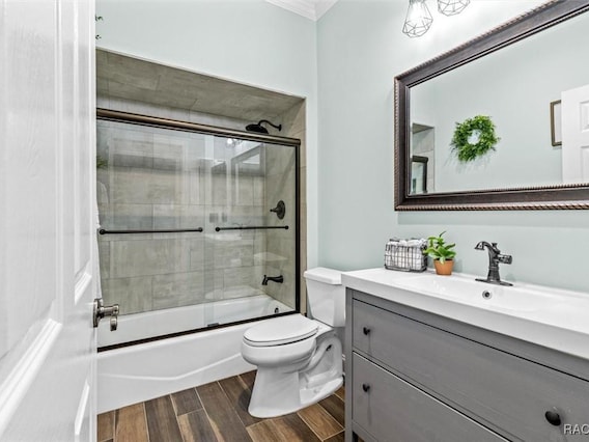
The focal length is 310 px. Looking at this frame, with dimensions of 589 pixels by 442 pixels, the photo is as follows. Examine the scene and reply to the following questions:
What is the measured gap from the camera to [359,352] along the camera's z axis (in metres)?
1.37

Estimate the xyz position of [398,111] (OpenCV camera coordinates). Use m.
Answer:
(0.60, -0.63, 1.74)

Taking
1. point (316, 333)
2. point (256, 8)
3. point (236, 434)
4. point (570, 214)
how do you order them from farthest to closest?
point (256, 8) > point (316, 333) > point (236, 434) > point (570, 214)

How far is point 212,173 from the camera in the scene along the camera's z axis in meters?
2.50

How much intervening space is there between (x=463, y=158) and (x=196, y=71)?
5.73 ft

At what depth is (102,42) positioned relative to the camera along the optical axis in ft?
5.96

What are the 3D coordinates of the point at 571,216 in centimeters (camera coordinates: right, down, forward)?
(101, -2, 107)

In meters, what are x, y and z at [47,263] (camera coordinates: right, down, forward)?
(-0.26, 0.04, 0.33)

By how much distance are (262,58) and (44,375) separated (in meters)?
2.43

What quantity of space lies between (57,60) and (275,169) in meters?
2.28

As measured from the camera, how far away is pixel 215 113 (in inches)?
112

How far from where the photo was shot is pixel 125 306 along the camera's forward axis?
93.4 inches

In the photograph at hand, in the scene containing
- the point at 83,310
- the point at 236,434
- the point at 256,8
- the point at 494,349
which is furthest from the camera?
the point at 256,8

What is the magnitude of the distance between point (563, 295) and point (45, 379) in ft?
4.64

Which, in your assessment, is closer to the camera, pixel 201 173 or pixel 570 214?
pixel 570 214

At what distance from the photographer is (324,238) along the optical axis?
8.08 feet

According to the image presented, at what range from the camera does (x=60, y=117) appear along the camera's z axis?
0.40 meters

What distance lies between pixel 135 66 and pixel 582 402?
8.48 ft

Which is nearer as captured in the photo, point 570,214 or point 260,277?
point 570,214

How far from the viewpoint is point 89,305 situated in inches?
27.6

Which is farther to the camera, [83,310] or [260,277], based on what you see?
[260,277]

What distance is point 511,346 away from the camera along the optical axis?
825 millimetres

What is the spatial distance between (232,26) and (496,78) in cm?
177
